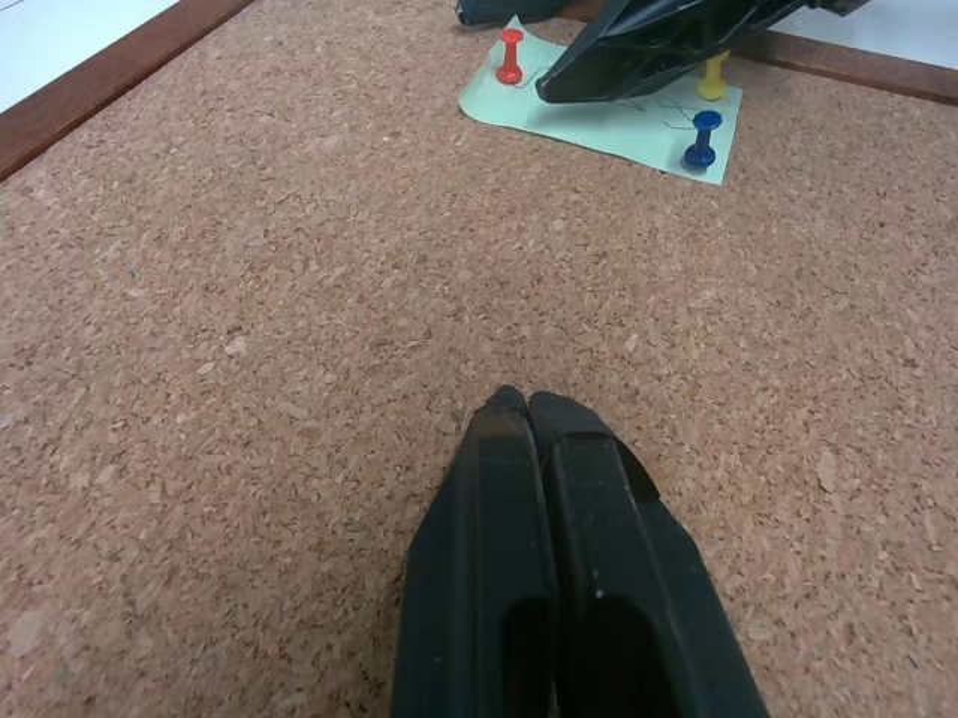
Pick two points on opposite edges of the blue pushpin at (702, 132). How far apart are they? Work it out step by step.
Real span ≈ 1.3 cm
Edge pixels: (697, 168), (706, 111)
Span in pixels = sqrt((706 - 697)^2 + (168 - 111)^2) = 58 px
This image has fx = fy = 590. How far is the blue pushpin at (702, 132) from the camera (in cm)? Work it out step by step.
Depth = focal length * real span / span in pixels = 590 * 1.3 / 58 = 13.2 cm
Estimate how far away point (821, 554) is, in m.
0.09
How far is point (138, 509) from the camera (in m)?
0.09
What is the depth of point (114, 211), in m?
0.13
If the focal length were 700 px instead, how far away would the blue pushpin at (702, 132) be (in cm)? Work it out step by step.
Depth = focal length * real span / span in pixels = 700 * 1.3 / 58 = 15.7 cm
